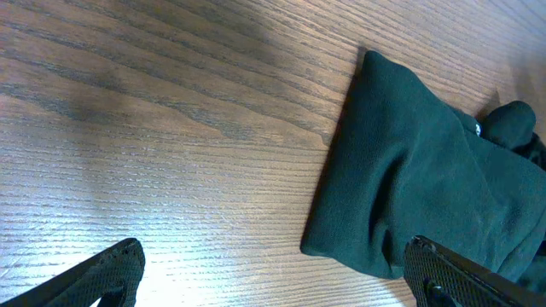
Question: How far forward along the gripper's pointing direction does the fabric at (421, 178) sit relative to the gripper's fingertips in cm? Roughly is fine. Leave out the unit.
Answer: 14

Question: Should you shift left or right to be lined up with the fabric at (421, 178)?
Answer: right

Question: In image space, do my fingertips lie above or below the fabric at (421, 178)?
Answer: below

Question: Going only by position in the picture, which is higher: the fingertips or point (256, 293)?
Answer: the fingertips

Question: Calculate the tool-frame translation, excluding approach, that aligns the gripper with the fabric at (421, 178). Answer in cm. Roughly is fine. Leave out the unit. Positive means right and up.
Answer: 13, -6

